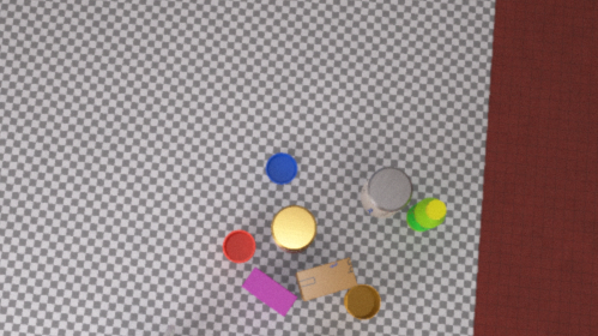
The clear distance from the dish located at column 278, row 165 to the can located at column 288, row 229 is 4.8 centimeters.
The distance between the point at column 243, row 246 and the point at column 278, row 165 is 15.5 centimeters.
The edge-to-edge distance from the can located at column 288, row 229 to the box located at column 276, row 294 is 4.8 centimeters.
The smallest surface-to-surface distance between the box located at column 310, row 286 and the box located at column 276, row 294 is 0.7 centimeters.
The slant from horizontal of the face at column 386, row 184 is 0°.
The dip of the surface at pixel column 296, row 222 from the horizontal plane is 0°.
